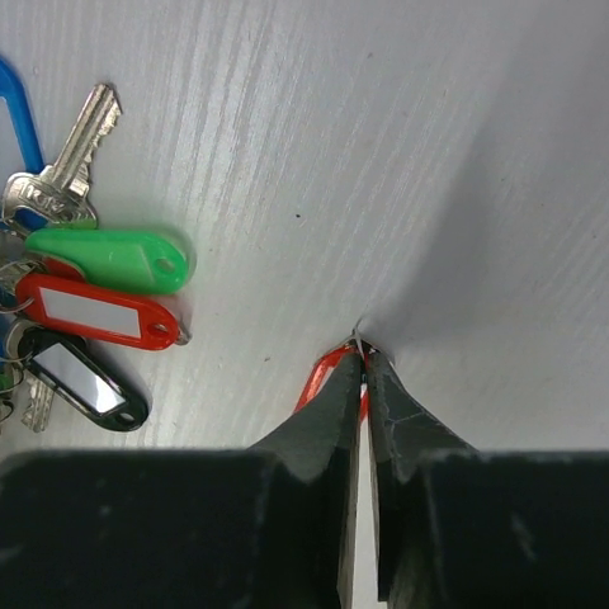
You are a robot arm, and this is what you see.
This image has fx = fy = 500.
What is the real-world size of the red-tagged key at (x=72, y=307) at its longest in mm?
48
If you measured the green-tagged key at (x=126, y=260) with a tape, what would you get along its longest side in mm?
38
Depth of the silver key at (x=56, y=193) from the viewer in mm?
139
